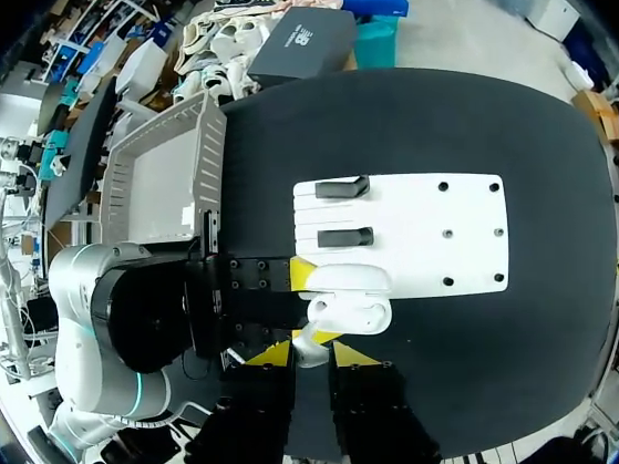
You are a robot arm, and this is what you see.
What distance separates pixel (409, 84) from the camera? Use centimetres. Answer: 28.8
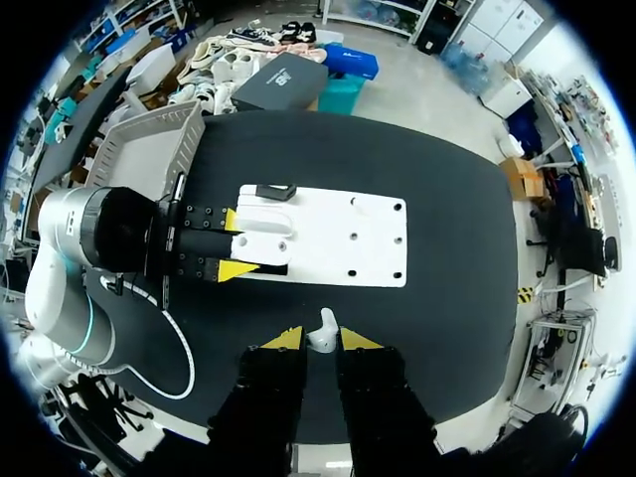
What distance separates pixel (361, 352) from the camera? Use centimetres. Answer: 8.4
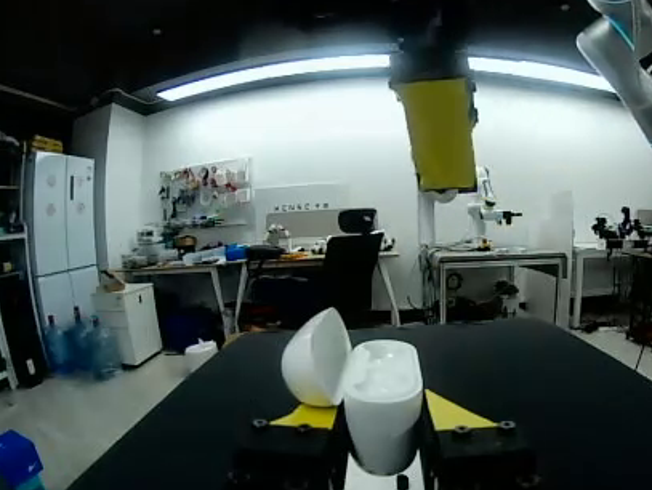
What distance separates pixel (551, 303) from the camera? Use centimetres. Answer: 250.4
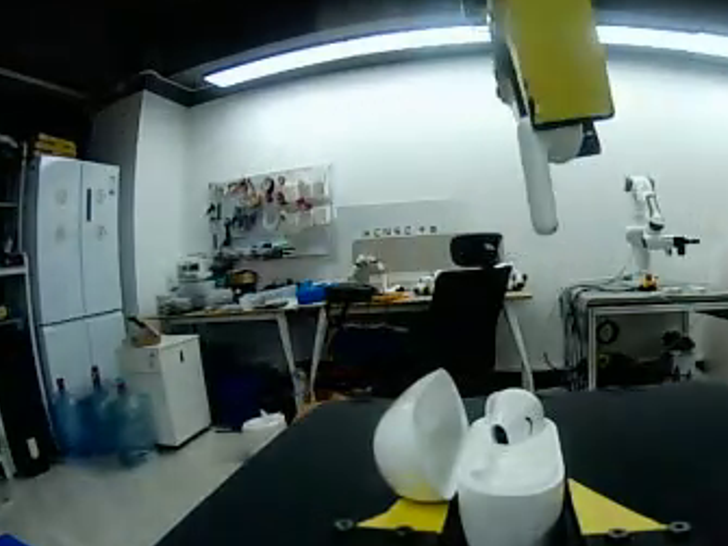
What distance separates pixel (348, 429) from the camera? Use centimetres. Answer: 61.0
